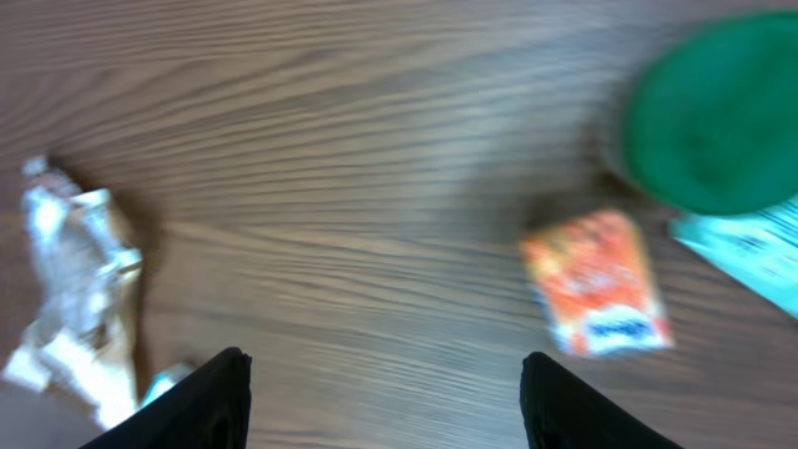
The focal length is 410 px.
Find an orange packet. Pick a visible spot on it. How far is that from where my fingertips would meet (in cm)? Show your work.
Where the fingertips would meet: pixel (394, 371), depth ≈ 9.5 cm
Orange packet: pixel (589, 270), depth ≈ 20.5 cm
Ahead = object depth - fingertip depth = 20.5 - 9.5 = 11.0 cm
Right of the fingertips ≈ 9.9 cm
Down from the fingertips ≈ -1.1 cm
Distance = sqrt(ahead^2 + right^2 + down^2) = sqrt(11.0^2 + 9.9^2 + (-1.1)^2) = 14.8 cm
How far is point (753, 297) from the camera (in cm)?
20.8
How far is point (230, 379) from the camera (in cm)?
8.4
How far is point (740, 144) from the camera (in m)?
0.129
